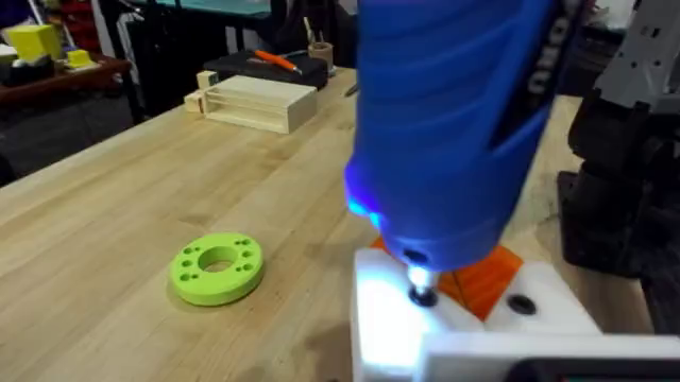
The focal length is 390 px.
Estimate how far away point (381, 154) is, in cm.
9.8
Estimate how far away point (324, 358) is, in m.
0.31
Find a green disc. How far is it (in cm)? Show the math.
Pixel: (208, 287)
Endpoints: (170, 268), (262, 268)
Size in the image = 262 - 170 = 92 px
Physical size: about 8.8 cm
Depth = focal length * physical size / size in the image = 390 * 8.8 / 92 = 37.3 cm
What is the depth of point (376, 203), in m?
0.09
